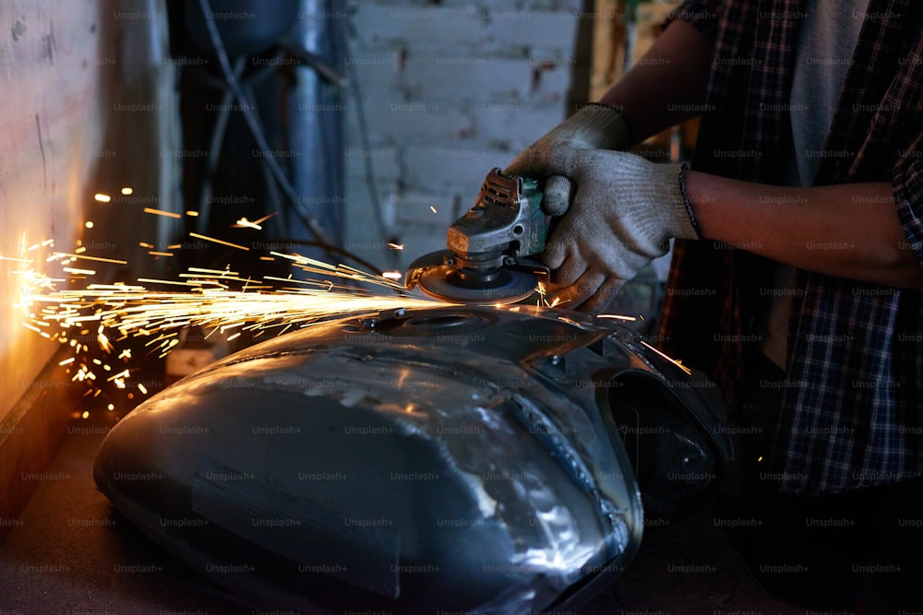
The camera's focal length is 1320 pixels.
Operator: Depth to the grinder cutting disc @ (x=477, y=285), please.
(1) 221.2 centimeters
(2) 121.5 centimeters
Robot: 2
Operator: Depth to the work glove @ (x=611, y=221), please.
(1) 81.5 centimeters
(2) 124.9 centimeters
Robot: 2
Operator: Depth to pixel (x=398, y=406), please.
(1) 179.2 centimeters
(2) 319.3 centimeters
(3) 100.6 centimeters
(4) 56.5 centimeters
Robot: 3
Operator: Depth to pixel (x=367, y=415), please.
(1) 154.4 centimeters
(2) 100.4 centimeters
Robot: 2
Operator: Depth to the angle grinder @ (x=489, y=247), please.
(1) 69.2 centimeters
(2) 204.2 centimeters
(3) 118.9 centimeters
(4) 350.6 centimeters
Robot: 3
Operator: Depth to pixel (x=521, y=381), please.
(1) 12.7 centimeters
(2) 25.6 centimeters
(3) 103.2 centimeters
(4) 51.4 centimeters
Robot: 3
